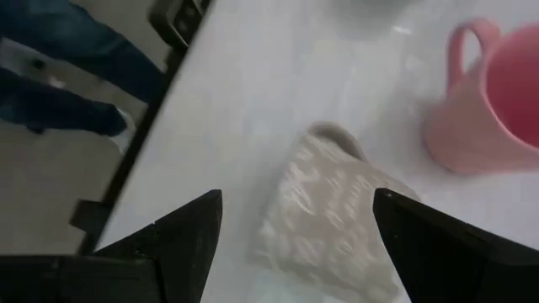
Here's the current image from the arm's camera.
<question>What vertical jog, in the end effector's frame, puts the fingertips in line with the pink mug near (482, 126), in centimetres?</question>
<answer>up by 1.3</answer>
<question>In order to align with the pink mug near (482, 126), should the arm translate left or right?</question>
<answer>right</answer>
<question>Estimate how much forward motion is left before the fingertips draw level with the pink mug near (482, 126). I need it in centimetres. Number only.</question>
<answer>6.6</answer>
